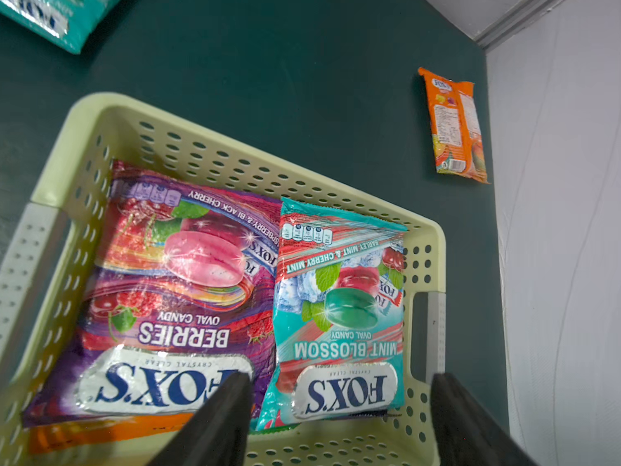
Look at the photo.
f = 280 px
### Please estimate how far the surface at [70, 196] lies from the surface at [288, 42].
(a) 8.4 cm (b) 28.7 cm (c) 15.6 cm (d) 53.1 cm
b

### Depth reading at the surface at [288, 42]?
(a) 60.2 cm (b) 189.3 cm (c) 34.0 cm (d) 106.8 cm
c

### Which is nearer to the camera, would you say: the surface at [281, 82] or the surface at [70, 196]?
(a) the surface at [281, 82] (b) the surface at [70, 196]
b

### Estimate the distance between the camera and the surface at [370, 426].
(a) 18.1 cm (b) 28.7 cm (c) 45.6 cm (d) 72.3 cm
b

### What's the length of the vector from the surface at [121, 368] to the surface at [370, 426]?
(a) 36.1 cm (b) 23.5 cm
b

